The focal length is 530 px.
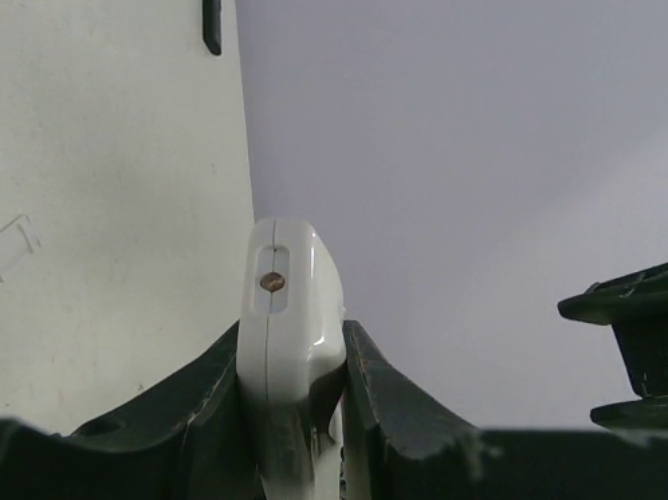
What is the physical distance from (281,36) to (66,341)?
26.41 inches

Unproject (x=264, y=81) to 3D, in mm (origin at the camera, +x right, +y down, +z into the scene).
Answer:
(-111, -270, 850)

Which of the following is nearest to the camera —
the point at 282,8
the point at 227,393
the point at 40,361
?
the point at 227,393

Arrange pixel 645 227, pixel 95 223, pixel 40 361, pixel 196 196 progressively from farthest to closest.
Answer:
pixel 645 227, pixel 196 196, pixel 95 223, pixel 40 361

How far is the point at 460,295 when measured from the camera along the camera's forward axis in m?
0.815

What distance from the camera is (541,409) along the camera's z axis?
2.631 ft

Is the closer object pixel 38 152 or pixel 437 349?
pixel 38 152

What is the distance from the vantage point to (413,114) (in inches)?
32.59

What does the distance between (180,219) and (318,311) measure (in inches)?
17.34

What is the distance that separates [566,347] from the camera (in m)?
0.801

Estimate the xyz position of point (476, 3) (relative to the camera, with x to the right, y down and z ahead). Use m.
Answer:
(0.219, -0.379, 0.825)

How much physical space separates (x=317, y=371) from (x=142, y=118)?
411mm

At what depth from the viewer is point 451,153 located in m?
0.821

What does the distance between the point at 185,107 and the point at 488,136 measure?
1.542ft

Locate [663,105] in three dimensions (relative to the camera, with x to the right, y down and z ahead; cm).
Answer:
(48.9, -21.5, 79.7)

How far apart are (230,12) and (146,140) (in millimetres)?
420

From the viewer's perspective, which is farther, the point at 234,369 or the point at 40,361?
the point at 40,361

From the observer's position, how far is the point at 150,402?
0.275 feet

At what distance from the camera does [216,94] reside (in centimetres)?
68.3

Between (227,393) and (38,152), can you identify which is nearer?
(227,393)

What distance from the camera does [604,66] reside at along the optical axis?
2.643 ft

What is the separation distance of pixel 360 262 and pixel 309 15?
0.401 meters

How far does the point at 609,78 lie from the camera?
0.804m
